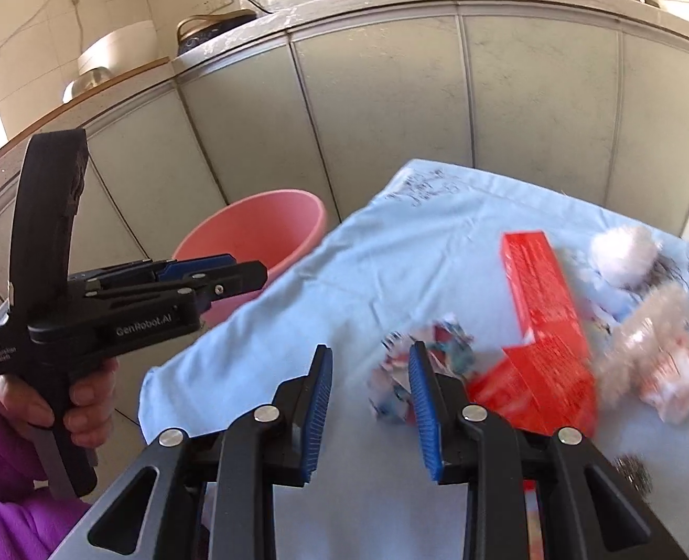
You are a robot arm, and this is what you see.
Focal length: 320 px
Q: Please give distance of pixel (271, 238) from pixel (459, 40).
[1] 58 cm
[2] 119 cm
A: 1
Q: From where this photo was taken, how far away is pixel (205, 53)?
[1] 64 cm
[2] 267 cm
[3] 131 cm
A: 1
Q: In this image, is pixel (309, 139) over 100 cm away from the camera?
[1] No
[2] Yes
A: 1
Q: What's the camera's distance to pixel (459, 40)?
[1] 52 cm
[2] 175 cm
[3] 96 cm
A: 1
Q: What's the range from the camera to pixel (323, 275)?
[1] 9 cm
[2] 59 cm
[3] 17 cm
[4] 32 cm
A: 4
